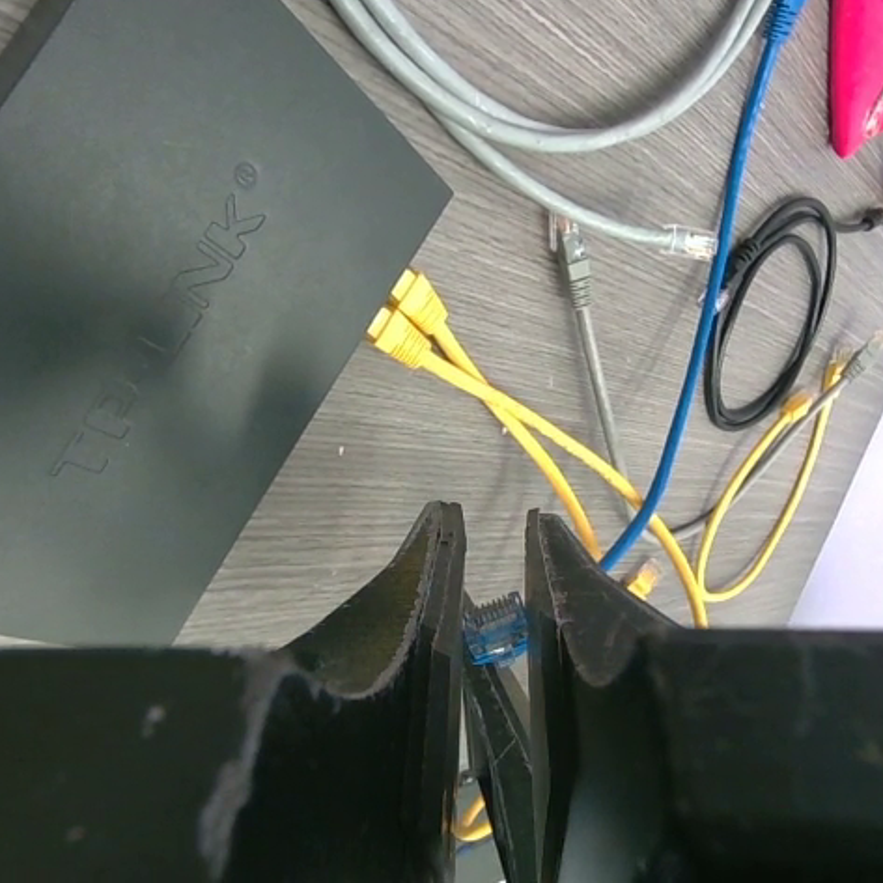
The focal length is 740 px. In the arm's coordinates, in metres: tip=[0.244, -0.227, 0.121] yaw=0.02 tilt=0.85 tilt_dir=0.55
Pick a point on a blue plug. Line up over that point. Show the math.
Blue plug: pixel (493, 631)
Spot straight below the gripper: (283, 406)
Offset right in the image ≈ -0.010 m, after correcting for the viewing angle (in raw pixels, the point is right of the landing spot)
Offset up in the image ≈ -0.014 m
Image right, in the arm's axes = (cos(yaw), sin(yaw)) = (cos(0.02), sin(0.02)) = (1.000, 0.020)
Image up, in the arm's axes = (-sin(yaw), cos(yaw)) = (-0.020, 1.000)
Move = offset right × image right + offset up × image up = -0.010 × (1.000, 0.020) + (-0.014) × (-0.020, 1.000) = (-0.010, -0.014) m
New position = tip + move = (0.244, -0.227) + (-0.010, -0.014) = (0.234, -0.241) m
Distance to move = √((-0.010)² + (-0.014)²) = 0.017 m
Lined up to begin with (within 0.02 m)? 0.017 < 0.02, so yes
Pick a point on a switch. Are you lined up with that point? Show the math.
Switch: pixel (99, 323)
Spot straight below the gripper: (283, 406)
Offset right in the image ≈ -0.040 m
Offset up in the image ≈ 0.034 m
Image right, in the arm's axes = (cos(yaw), sin(yaw)) = (cos(0.02), sin(0.02)) = (1.000, 0.020)
Image up, in the arm's axes = (-sin(yaw), cos(yaw)) = (-0.020, 1.000)
Move = offset right × image right + offset up × image up = -0.040 × (1.000, 0.020) + 0.034 × (-0.020, 1.000) = (-0.041, 0.033) m
New position = tip + move = (0.244, -0.227) + (-0.041, 0.033) = (0.203, -0.194) m
Distance to move = √((-0.041)² + 0.033²) = 0.053 m
Lined up (within 0.02 m)? 0.053 ≥ 0.02, so no
